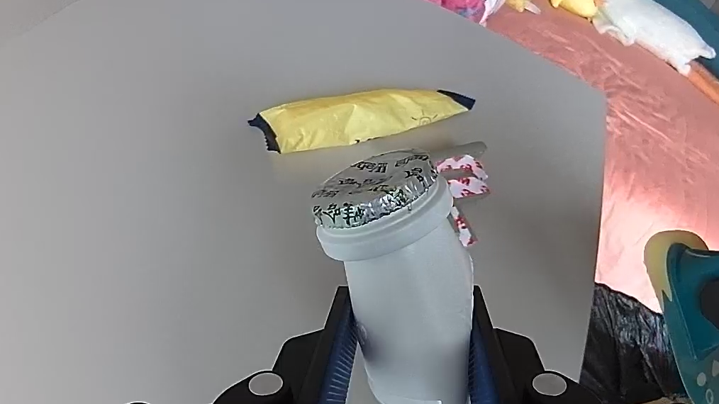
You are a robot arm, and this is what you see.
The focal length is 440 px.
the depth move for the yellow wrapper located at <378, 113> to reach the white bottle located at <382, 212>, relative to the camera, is closer
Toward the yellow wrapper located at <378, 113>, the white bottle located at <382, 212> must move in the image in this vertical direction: up.
